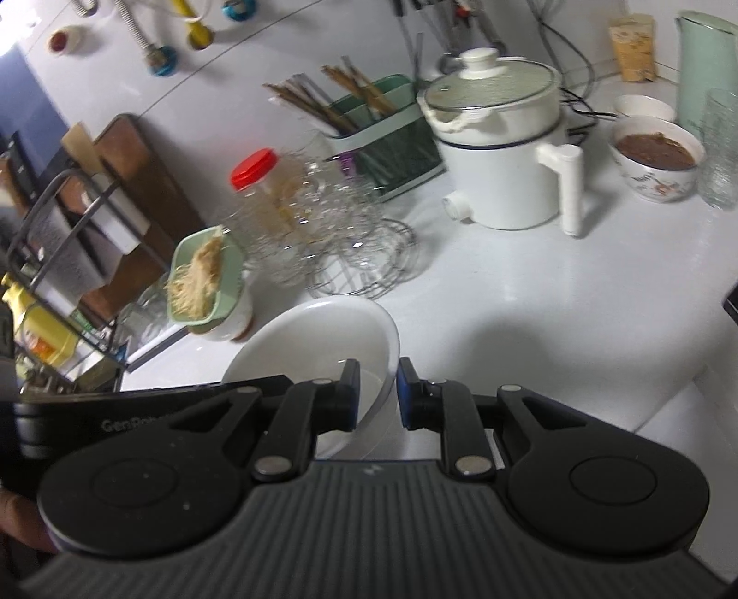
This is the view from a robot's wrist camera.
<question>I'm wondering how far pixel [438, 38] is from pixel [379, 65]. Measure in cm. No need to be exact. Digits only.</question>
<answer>11</answer>
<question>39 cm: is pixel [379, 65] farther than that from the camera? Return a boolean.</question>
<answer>true</answer>
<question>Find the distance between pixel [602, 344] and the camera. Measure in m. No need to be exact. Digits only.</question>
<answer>0.27</answer>
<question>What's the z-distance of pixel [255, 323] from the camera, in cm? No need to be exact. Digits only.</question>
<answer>50</answer>
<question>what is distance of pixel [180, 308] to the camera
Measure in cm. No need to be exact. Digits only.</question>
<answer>45</answer>
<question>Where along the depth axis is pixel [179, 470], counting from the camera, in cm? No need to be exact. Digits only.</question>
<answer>5</answer>
